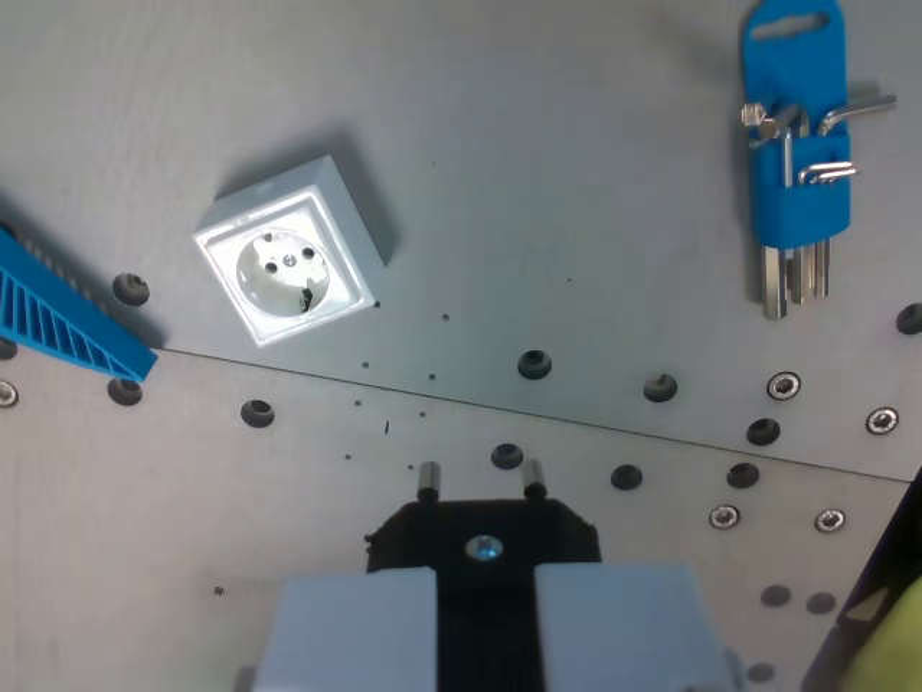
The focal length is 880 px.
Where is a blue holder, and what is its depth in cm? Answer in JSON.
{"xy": [46, 317], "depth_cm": 42.3}
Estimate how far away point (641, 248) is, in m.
0.436
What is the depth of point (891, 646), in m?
1.153
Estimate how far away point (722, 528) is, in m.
0.516
